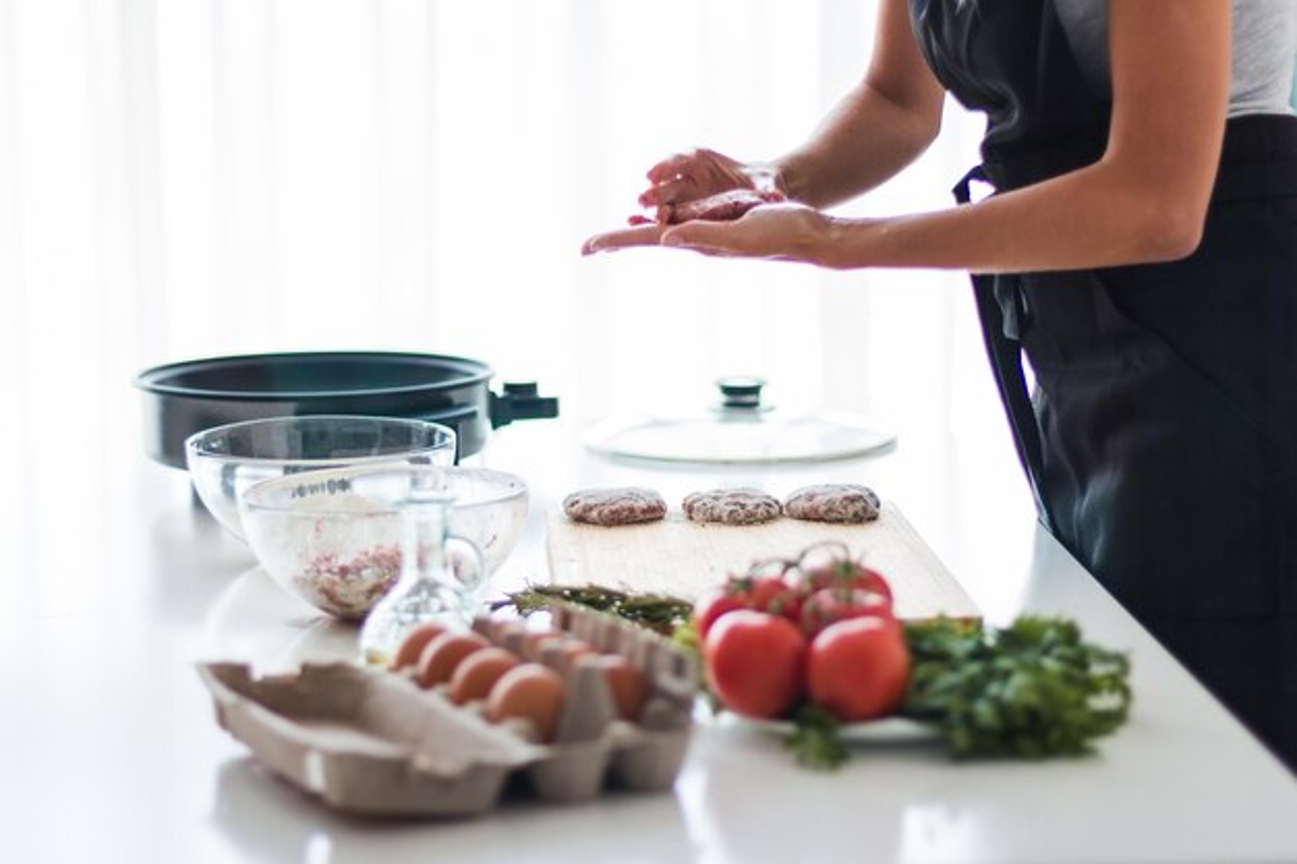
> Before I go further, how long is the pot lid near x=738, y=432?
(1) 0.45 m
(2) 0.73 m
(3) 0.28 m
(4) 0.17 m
(3) 0.28 m
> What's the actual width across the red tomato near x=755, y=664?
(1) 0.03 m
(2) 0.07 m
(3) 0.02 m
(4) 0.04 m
(2) 0.07 m
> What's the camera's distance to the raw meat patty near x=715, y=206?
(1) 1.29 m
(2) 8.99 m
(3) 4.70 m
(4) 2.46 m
(4) 2.46 m
